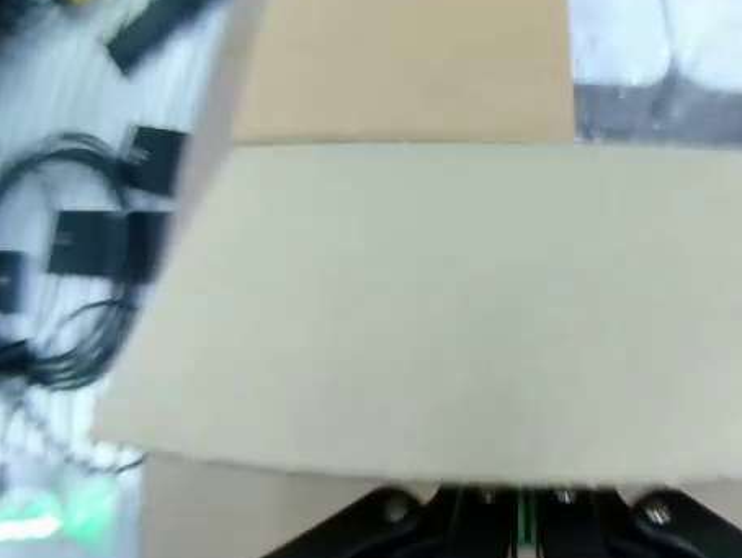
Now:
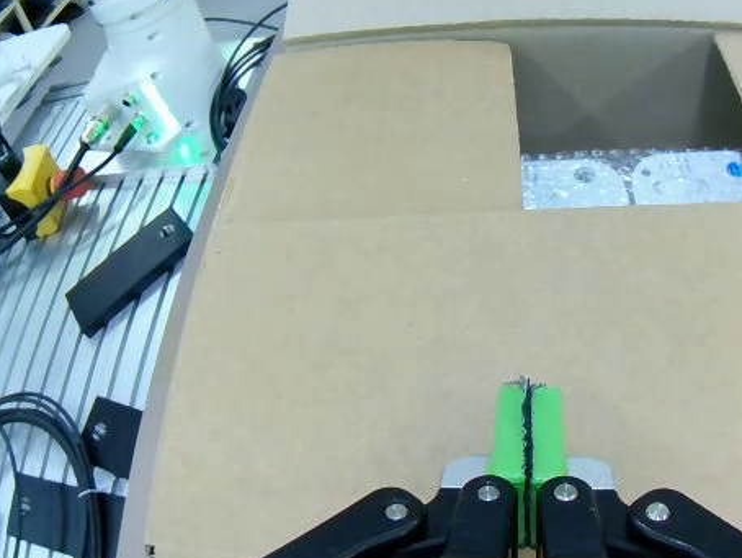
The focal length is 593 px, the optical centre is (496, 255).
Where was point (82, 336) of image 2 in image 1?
[122, 78]
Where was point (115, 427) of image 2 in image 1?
[157, 151]
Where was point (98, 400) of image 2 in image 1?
[140, 129]
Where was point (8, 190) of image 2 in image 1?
out of view
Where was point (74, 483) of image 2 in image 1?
[114, 208]
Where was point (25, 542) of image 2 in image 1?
[65, 275]
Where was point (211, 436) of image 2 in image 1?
[304, 46]
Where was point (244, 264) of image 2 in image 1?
out of view
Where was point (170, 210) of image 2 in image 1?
out of view
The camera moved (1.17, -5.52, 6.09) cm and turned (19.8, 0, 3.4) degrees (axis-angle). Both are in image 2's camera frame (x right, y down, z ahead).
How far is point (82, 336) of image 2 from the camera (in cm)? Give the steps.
Match in image 1: (122, 78)
Lens distortion: too large to triangulate
Estimated depth ≈ 47.5 cm
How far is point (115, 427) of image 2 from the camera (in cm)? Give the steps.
Match in image 1: (157, 151)
Lens distortion: too large to triangulate
Estimated depth ≈ 40.5 cm
